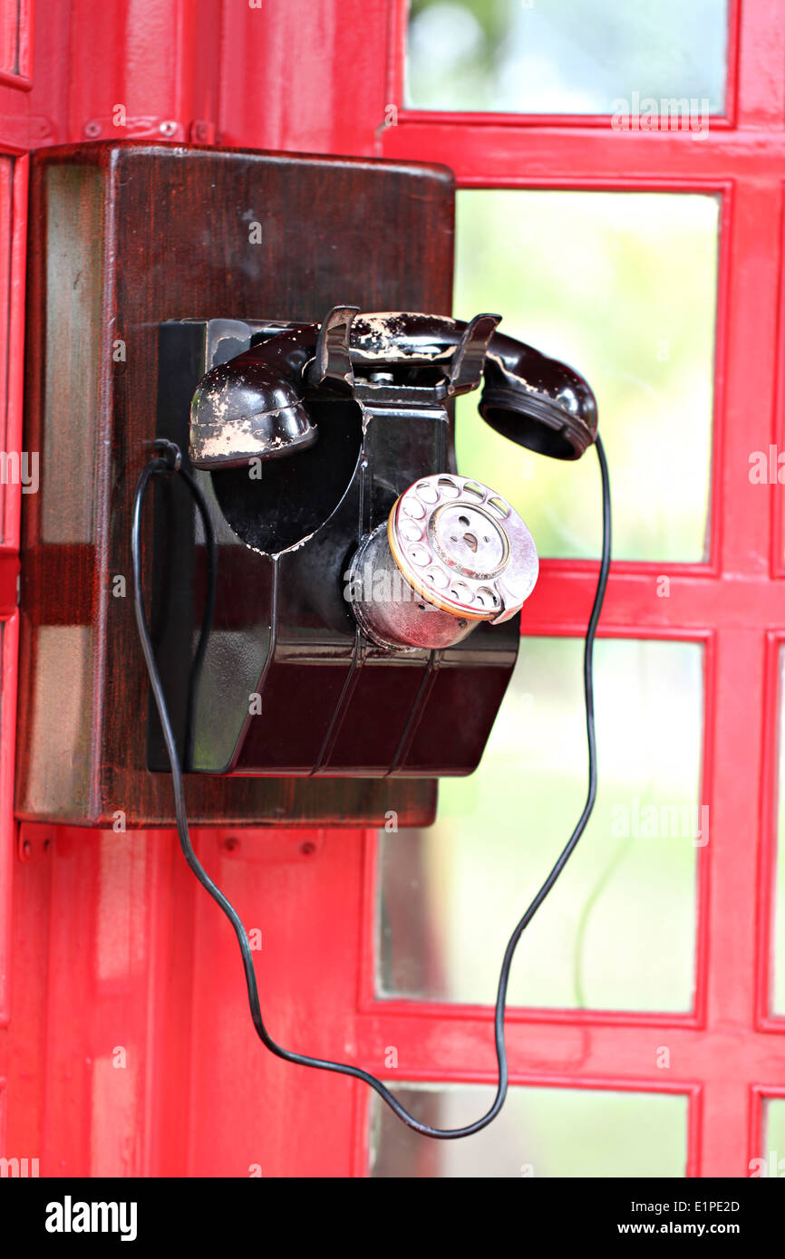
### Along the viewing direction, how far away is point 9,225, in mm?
979 millimeters

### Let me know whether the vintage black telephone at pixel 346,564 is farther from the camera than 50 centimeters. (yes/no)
yes

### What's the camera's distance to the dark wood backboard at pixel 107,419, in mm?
944 millimeters

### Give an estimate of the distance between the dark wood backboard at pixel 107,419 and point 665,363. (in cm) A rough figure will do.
33 centimeters

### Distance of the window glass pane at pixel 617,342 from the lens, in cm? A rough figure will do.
107 centimeters

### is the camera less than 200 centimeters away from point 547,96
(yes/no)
yes

